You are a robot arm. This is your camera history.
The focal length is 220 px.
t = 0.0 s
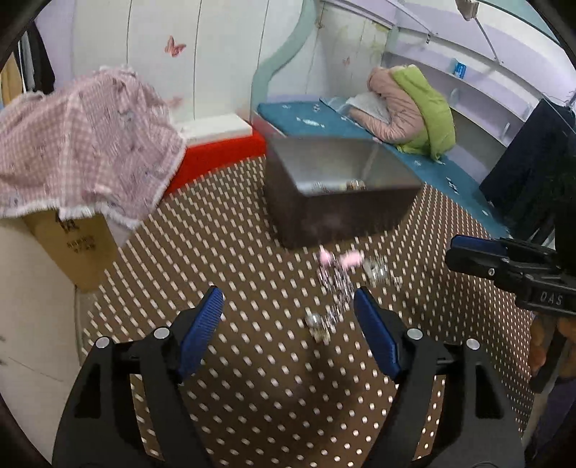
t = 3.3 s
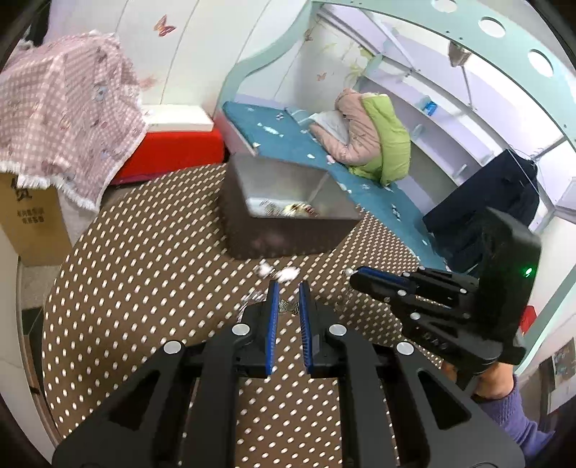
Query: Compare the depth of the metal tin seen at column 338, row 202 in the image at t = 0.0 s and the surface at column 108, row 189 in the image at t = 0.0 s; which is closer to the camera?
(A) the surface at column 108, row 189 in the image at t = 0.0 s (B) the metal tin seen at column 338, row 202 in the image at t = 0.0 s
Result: (B)
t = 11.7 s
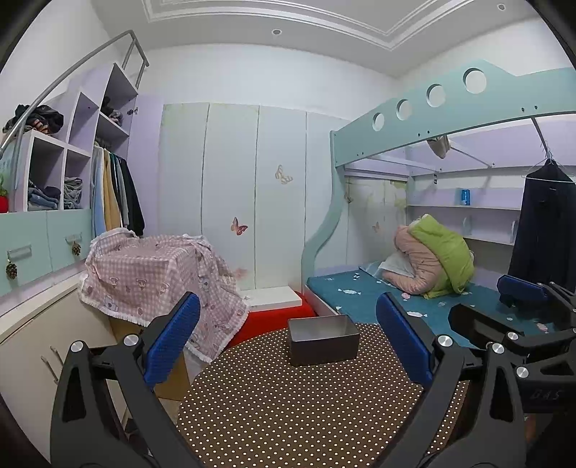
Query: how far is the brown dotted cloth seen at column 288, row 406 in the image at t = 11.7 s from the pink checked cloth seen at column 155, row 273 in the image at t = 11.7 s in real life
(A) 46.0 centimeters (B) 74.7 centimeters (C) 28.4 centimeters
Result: (B)
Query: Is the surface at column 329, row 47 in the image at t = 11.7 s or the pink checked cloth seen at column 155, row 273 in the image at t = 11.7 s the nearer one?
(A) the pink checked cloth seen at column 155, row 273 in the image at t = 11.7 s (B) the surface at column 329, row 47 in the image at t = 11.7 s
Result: (A)
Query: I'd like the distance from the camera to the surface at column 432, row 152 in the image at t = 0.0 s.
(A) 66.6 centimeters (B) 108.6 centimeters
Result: (B)
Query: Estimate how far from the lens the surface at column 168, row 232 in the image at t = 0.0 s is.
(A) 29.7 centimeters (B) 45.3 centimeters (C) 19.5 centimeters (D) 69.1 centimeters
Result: (C)
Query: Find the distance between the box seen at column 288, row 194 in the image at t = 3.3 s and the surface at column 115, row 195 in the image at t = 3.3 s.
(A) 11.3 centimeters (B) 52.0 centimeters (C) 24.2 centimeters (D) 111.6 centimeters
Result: (D)
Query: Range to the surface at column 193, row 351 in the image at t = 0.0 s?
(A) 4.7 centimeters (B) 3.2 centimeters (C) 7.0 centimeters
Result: (C)
